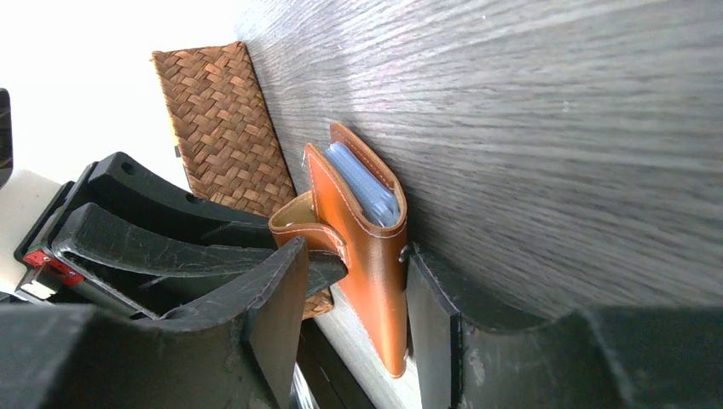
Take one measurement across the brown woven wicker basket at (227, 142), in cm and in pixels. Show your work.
Actual size ~ 7.7 cm
Edges: (177, 145), (267, 115)
Apparent size = sqrt((267 - 177)**2 + (145 - 115)**2) = 95 px
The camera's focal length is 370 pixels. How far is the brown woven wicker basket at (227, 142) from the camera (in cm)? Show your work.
Depth = focal length * actual size / apparent size = 370 * 7.7 / 95 = 30.0 cm
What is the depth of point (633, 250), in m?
0.07
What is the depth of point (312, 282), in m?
0.19
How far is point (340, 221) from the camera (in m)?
0.16
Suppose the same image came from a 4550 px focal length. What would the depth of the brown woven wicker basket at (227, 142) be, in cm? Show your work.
Depth = focal length * actual size / apparent size = 4550 * 7.7 / 95 = 368.8 cm
